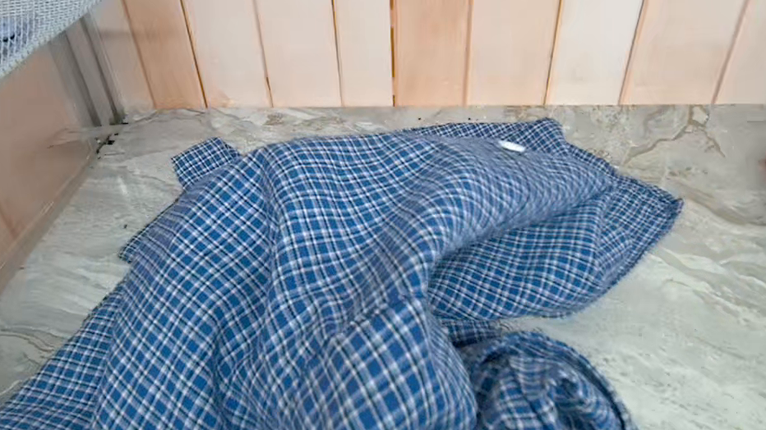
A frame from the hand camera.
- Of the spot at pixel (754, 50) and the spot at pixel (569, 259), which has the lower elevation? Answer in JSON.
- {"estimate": "spot at pixel (754, 50)"}
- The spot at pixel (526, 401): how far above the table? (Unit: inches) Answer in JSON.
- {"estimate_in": 3.7}
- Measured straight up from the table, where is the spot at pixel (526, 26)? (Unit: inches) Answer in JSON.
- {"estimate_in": 2.0}
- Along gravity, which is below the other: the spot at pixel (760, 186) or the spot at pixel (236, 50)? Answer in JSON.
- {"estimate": "spot at pixel (760, 186)"}
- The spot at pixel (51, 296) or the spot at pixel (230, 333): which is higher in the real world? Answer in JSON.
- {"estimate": "spot at pixel (230, 333)"}
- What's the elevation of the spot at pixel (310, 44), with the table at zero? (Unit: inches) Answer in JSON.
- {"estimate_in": 1.6}
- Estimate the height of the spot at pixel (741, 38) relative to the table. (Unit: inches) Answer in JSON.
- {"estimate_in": 1.5}
